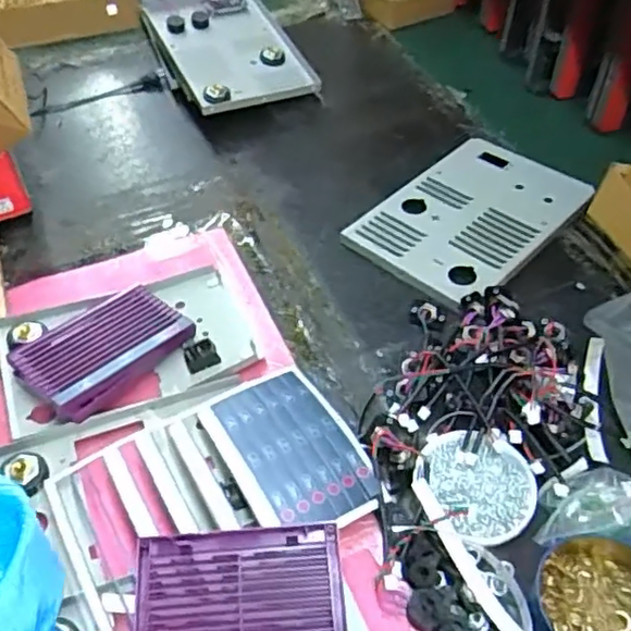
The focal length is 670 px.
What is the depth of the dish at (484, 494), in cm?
55.1
